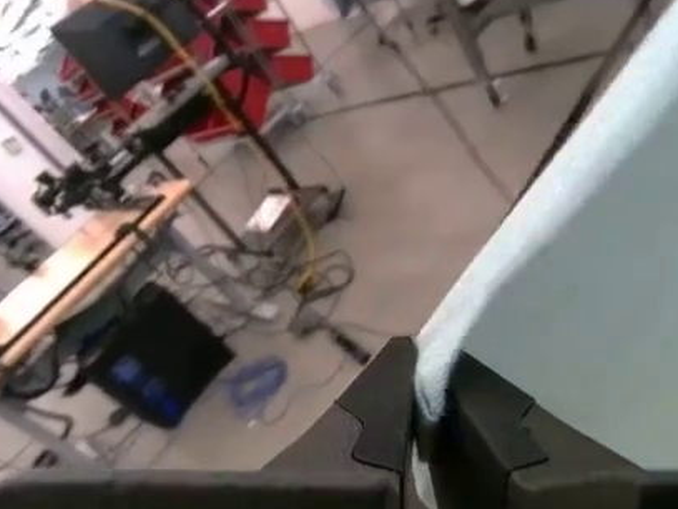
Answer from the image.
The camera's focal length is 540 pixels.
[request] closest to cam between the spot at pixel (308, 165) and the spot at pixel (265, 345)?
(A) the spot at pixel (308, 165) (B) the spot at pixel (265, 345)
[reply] B
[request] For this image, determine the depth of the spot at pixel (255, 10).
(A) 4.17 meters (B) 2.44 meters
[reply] A
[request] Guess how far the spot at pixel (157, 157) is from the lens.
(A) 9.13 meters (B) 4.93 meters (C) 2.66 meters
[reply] C
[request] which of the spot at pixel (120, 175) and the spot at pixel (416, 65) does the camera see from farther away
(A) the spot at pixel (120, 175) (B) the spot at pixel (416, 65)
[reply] B
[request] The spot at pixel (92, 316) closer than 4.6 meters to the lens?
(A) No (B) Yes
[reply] B
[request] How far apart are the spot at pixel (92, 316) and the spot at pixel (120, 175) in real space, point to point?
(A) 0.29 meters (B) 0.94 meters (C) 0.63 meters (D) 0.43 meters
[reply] C
